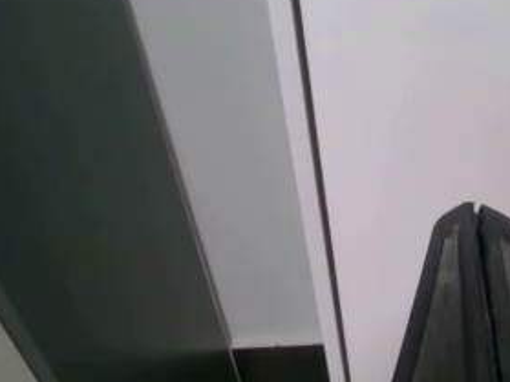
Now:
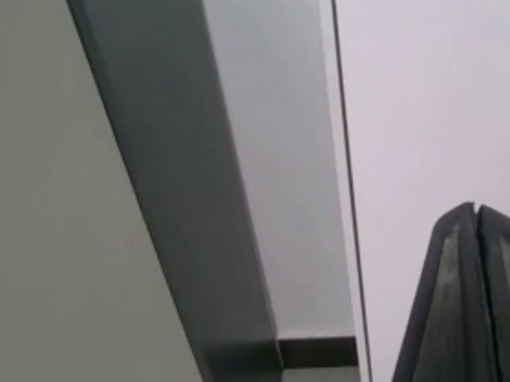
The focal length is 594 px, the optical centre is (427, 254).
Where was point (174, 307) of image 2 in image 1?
out of view
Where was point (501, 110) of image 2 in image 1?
out of view
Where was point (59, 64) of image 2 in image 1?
out of view
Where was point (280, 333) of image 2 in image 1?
[235, 341]
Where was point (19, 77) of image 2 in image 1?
out of view
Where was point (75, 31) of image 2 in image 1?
out of view
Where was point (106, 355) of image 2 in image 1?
out of view
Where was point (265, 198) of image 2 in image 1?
[202, 141]
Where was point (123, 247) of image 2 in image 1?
out of view
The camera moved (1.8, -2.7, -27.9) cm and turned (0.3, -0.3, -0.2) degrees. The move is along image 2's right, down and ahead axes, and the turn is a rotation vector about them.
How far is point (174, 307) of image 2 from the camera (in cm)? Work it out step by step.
Same point in image 1: out of view, so can't triangulate
Depth ≈ 61.3 cm
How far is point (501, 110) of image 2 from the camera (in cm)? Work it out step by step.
Same point in image 1: out of view, so can't triangulate
Depth ≈ 49.7 cm
